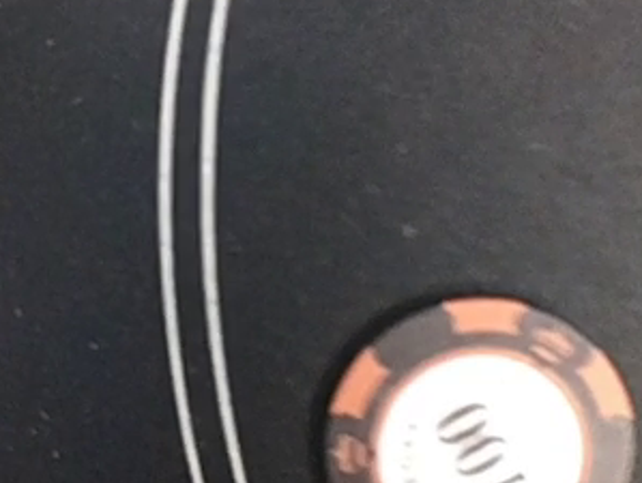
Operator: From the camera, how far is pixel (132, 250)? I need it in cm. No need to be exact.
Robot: 10 centimeters
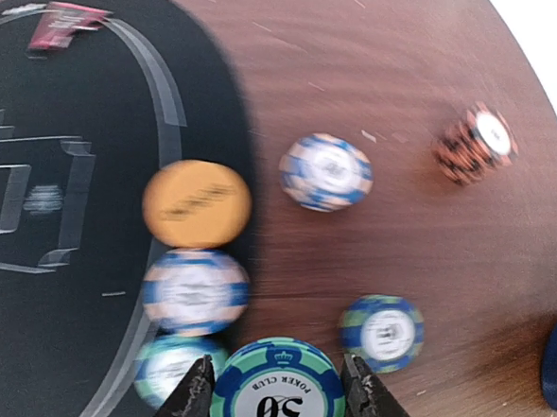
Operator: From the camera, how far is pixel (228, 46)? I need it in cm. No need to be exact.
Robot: 21 centimeters
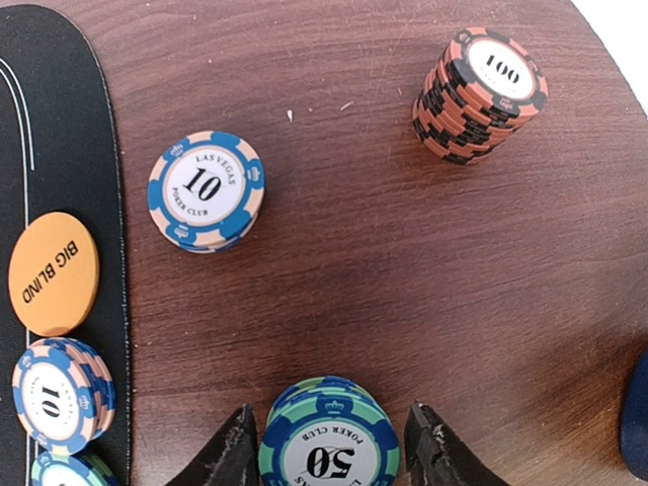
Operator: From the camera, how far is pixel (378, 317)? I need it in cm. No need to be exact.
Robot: 12 centimeters
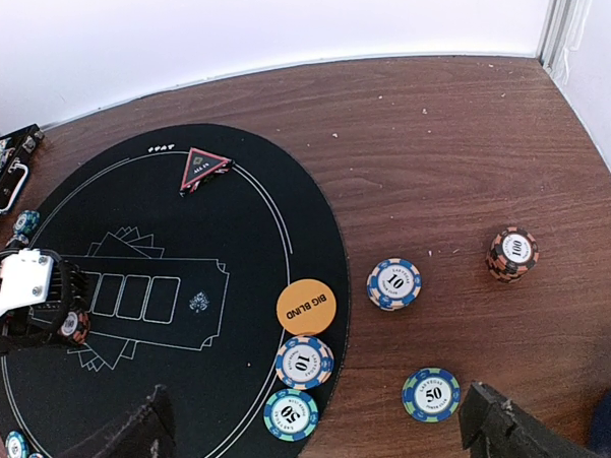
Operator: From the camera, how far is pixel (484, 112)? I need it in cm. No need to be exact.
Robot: 36 centimeters
